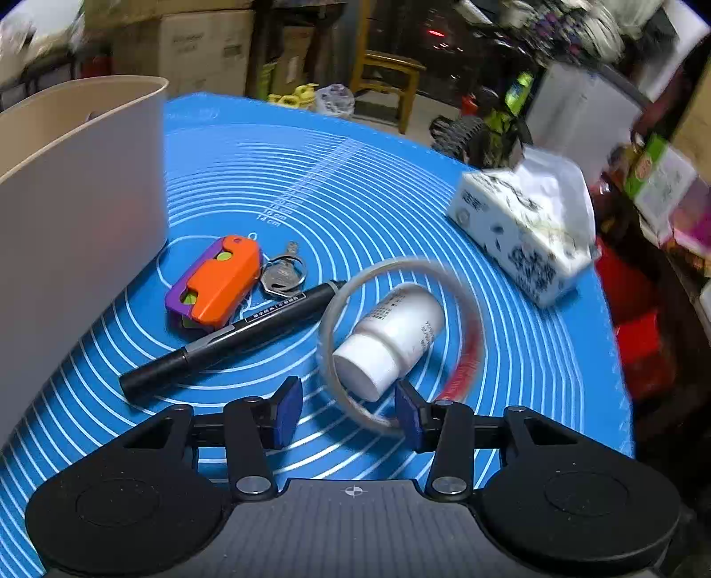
Question: Give an estimate of the distance between the bin wall located at <80, 199> and the spot at <512, 179>.
Answer: A straight line from the bin wall located at <80, 199> to the spot at <512, 179> would be 0.332 meters long.

Question: How much further away from here is the spot at <564, 374> than the bin wall located at <80, 199>?
Answer: Behind the bin wall located at <80, 199>, at a greater camera distance, sits the spot at <564, 374>, by 0.103 meters.

Question: How far do you reckon the spot at <496, 444> is from the spot at <328, 248>?
Answer: The distance separating the spot at <496, 444> and the spot at <328, 248> is roughly 0.188 meters.

Question: How much distance lies between the spot at <459, 565> and the spot at <367, 367>, point to point?
Answer: The vector from the spot at <459, 565> to the spot at <367, 367> has a length of 0.110 meters.

Question: Report the depth value at the spot at <328, 248>.
Answer: The range from the camera to the spot at <328, 248> is 0.242 meters.

Question: Checking: how far is the spot at <367, 367> from my camera right now?
Answer: The depth at the spot at <367, 367> is 0.146 meters.

Question: Nearer to camera: the spot at <635, 238>, or the spot at <496, 444>?
Answer: In the depth comparison of the spot at <635, 238> and the spot at <496, 444>, the closer one is the spot at <496, 444>.

Question: How far into the scene is the spot at <512, 179>, counting from the camera?
Answer: As far as I can tell, the spot at <512, 179> is 0.274 meters from the camera.

